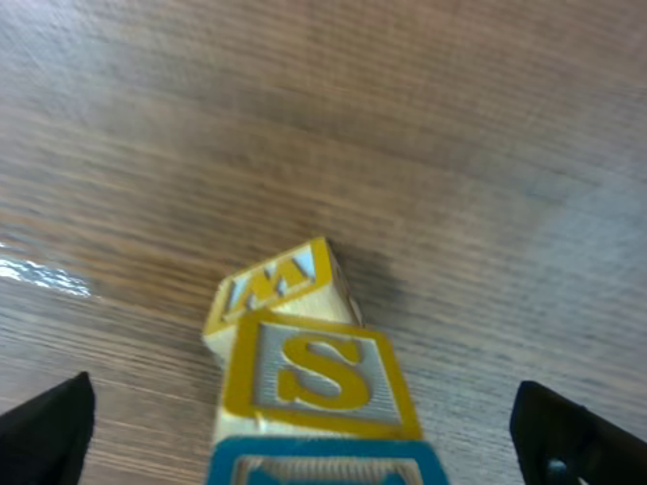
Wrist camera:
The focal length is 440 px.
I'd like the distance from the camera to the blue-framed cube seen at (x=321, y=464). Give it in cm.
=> 5.8 cm
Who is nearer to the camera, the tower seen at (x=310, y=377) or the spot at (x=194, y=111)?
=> the tower seen at (x=310, y=377)
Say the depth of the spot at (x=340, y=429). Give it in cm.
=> 6.2 cm
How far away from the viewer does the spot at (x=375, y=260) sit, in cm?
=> 11.6 cm
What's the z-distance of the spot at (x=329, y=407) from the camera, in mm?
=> 66 mm
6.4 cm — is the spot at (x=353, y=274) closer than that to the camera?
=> no
